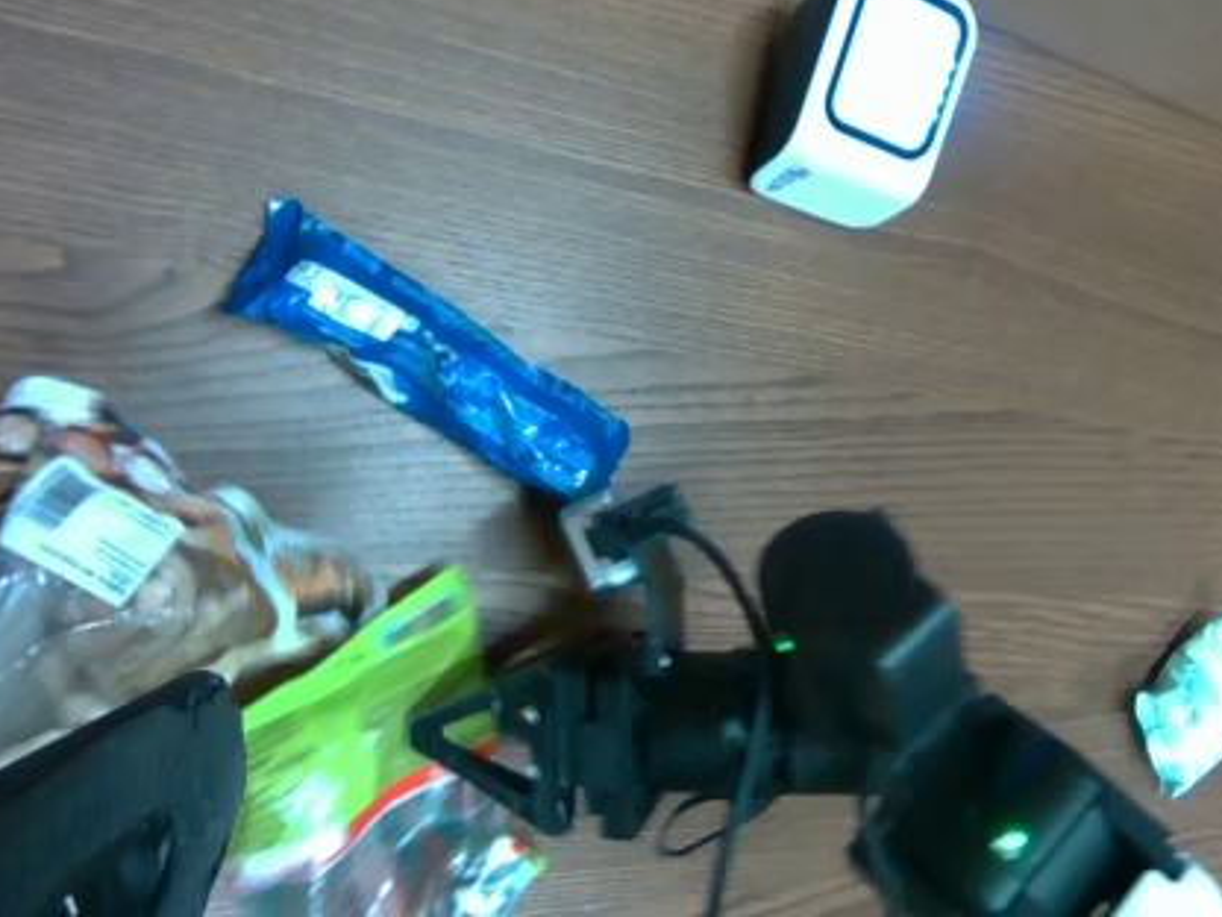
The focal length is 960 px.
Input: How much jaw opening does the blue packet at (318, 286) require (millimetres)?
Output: about 51 millimetres
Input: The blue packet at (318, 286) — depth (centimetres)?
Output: about 39.8 centimetres
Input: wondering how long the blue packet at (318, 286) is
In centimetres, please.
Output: about 18.7 centimetres
